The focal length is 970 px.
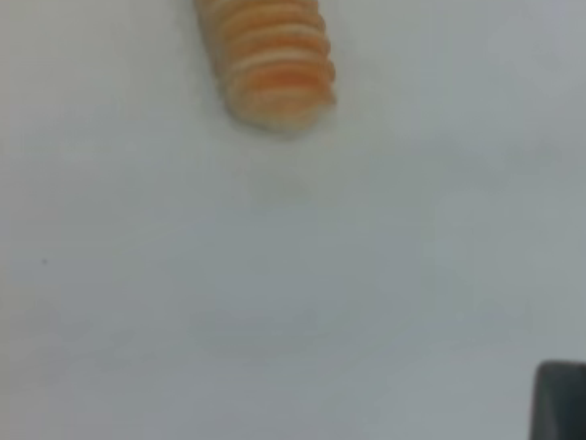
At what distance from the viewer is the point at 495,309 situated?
465 mm

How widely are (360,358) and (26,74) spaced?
237 mm

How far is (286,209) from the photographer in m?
0.489

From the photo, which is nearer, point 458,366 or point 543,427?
point 543,427

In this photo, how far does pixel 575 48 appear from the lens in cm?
54.5

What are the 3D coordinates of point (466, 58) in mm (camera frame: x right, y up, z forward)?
(97, 90, 540)

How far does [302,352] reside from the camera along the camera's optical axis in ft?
1.483

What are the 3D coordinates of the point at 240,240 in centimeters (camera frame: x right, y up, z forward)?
(-2.6, -1.0, 48.0)

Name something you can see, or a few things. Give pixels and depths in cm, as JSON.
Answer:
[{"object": "bread", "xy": [257, 18], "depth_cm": 49.5}]

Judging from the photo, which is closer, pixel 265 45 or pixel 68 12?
pixel 265 45

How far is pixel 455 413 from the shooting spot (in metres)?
0.440

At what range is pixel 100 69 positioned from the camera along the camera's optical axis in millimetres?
530

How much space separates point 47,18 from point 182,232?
158 mm

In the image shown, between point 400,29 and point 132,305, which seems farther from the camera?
point 400,29

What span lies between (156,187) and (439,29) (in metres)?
0.186

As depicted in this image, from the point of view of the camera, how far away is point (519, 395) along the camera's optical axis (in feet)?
1.460

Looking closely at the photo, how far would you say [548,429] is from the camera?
0.370 ft

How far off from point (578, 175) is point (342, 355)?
0.160 metres
